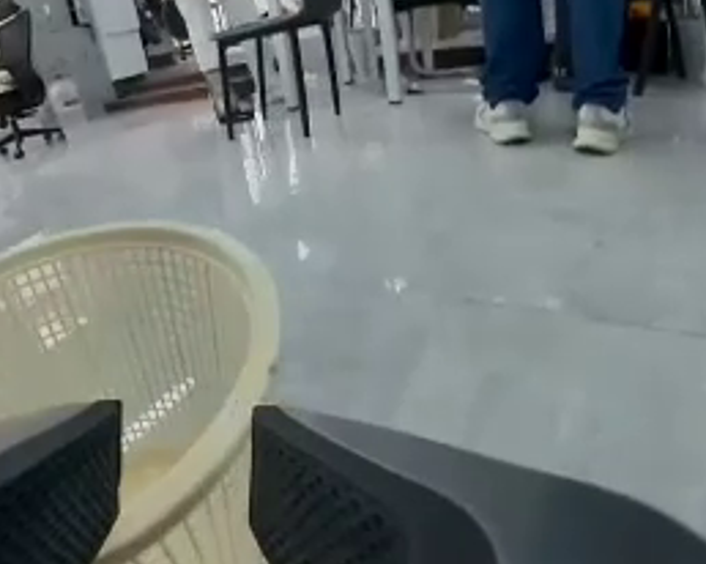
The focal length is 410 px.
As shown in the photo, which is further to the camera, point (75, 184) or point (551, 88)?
point (551, 88)

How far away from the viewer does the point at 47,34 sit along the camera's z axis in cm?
260.8

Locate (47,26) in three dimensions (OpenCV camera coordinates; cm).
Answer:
(-264.2, -237.0, 258.6)

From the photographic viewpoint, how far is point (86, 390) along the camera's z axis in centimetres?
28.0

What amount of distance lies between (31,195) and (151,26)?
3760 millimetres

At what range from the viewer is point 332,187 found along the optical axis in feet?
3.273

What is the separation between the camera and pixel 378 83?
2.273 meters

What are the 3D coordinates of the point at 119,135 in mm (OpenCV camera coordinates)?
(-1355, -873, 2073)

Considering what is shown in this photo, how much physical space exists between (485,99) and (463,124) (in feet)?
0.738

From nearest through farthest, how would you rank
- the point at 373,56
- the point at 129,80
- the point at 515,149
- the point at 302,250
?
the point at 302,250, the point at 515,149, the point at 373,56, the point at 129,80

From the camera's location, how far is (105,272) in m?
0.272

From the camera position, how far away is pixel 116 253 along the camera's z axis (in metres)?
0.270

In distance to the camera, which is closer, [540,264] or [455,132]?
[540,264]

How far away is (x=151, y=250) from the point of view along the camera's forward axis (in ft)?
0.873

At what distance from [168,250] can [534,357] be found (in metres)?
0.432

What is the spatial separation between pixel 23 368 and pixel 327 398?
1.041 ft

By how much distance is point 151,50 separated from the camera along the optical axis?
12.883ft

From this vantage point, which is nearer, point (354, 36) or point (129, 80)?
point (354, 36)

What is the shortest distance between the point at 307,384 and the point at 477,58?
239.8 centimetres

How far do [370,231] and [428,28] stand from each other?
196.7 cm

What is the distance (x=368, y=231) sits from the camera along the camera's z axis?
2.613 feet

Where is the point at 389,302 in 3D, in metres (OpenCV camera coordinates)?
(0.052, 0.029, 0.615)

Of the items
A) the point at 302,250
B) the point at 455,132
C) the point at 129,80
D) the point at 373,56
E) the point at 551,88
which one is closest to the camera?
the point at 302,250
